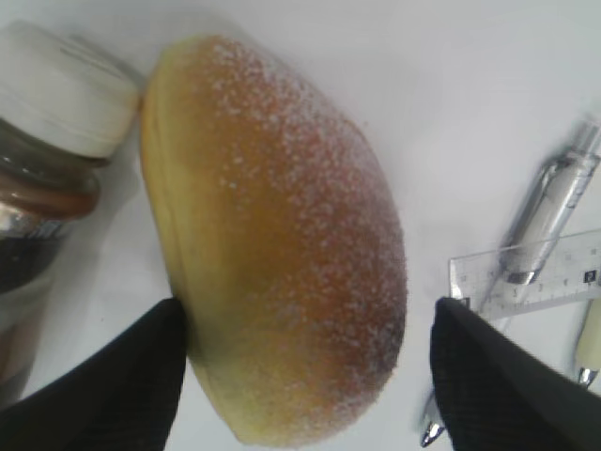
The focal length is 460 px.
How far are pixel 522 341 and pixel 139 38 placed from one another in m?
0.188

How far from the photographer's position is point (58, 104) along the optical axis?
0.318 ft

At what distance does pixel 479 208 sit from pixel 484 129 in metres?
0.029

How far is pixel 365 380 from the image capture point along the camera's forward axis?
11.0 cm

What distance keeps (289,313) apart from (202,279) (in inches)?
0.80

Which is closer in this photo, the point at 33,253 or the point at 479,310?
the point at 33,253

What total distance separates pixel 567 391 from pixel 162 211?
0.279ft

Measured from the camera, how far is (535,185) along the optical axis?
0.559 feet

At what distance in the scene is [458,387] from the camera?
10.2 cm

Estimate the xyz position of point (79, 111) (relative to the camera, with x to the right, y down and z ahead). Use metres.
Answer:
(-0.047, -0.021, 0.099)

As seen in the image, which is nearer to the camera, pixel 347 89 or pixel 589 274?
pixel 347 89

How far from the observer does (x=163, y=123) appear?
0.101m

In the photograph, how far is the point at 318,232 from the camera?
101 millimetres

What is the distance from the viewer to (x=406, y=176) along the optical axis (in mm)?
159

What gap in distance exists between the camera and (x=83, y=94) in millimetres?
99

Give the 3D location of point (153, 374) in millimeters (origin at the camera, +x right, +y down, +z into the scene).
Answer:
(-31, 34, 97)

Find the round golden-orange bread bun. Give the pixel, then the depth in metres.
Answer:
(283, 244), 0.099 metres
